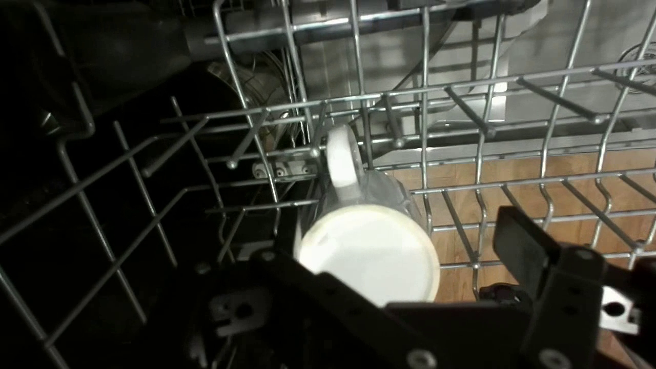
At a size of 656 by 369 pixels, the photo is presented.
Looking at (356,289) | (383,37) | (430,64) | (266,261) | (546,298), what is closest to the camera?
(546,298)

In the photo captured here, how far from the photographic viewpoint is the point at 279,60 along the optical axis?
23.38 inches

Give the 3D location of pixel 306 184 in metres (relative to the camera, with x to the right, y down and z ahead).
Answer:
(-0.021, -0.001, 0.326)

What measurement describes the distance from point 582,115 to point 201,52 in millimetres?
216

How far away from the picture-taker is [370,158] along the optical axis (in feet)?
0.94

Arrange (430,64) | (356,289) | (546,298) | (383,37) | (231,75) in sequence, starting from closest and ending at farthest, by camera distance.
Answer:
(546,298) < (356,289) < (231,75) < (430,64) < (383,37)

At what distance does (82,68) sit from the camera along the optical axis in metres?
0.18

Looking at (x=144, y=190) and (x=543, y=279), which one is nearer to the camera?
(x=543, y=279)

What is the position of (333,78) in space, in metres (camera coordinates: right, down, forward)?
(0.007, -0.196, 0.686)

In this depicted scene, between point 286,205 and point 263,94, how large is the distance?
275mm

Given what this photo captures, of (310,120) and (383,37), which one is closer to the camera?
(310,120)

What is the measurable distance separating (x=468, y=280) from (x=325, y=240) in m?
1.01

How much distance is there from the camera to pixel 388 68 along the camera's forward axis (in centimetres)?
66.8

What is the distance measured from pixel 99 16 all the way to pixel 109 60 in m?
0.03

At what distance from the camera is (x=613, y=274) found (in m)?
0.11

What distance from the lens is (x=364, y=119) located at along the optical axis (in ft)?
0.85

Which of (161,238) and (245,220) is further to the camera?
(245,220)

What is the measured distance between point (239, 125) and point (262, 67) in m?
0.34

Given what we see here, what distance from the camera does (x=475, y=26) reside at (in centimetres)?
26.7

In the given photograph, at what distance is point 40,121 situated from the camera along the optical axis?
0.592 feet

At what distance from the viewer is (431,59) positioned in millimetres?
279

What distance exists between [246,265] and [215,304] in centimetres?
1.6

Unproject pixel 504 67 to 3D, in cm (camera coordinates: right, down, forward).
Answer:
(29.0, -19.7, 62.5)
